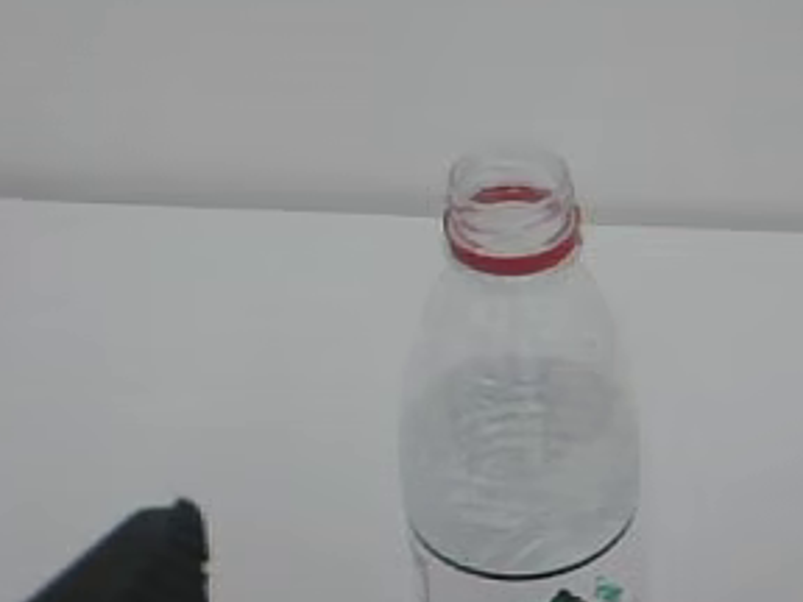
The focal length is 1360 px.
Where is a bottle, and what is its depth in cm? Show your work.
Location: (517, 402)
Edges: (406, 501), (637, 496)
Span in the image = √((637 − 406)² + (501 − 496)²) = 231 px
True span ≈ 6.1 cm
Distance = focal length × true span ÷ span in the image = 1360 × 6.1 ÷ 231 = 35.9 cm
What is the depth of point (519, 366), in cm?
33.6
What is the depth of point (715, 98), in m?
0.65
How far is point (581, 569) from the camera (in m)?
0.36
